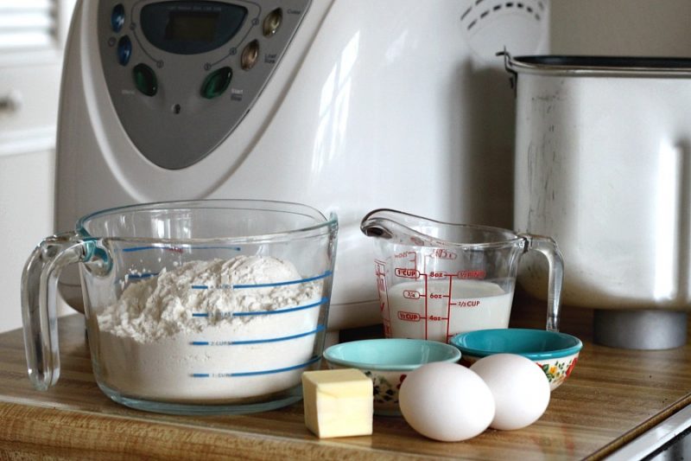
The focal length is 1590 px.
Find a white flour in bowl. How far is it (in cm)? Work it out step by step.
Pixel: (210, 332)
Edges: (96, 355), (319, 311)
Size in pixels = √((319 − 96)² + (355 − 311)²) = 227 px
Actual size ≈ 14.2 cm
Depth = focal length × actual size ÷ size in pixels = 1590 × 14.2 ÷ 227 = 99.5 cm
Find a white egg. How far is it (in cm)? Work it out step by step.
Pixel: (446, 401)
Edges: (400, 390), (493, 414)
Size in pixels = √((493 − 400)² + (414 − 390)²) = 96 px
Actual size ≈ 5.7 cm
Depth = focal length × actual size ÷ size in pixels = 1590 × 5.7 ÷ 96 = 94.4 cm
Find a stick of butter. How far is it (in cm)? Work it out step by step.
Pixel: (338, 402)
Edges: (302, 379), (371, 425)
Size in pixels = √((371 − 302)² + (425 − 379)²) = 83 px
Actual size ≈ 5.0 cm
Depth = focal length × actual size ÷ size in pixels = 1590 × 5.0 ÷ 83 = 95.8 cm
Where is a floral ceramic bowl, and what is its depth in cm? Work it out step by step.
Pixel: (388, 364)
Edges: (329, 366), (459, 357)
Size in pixels = √((459 − 329)² + (366 − 357)²) = 130 px
Actual size ≈ 8.3 cm
Depth = focal length × actual size ÷ size in pixels = 1590 × 8.3 ÷ 130 = 101.5 cm
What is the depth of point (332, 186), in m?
1.155
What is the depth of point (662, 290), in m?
1.172
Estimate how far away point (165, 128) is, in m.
1.202
